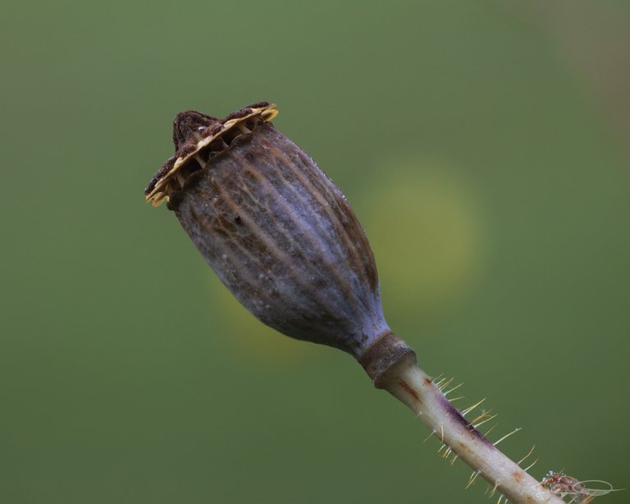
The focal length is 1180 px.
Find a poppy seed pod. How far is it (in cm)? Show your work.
Location: (276, 232)
Edges: (177, 116), (389, 365)
Size in the image = √((389 - 177)² + (365 - 116)²) = 327 px
Physical size ≈ 1.9 cm
Depth = focal length · physical size / size in the image = 1180 · 1.9 / 327 = 6.9 cm
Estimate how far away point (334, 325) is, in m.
0.069
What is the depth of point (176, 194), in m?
0.069
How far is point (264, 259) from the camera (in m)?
0.068
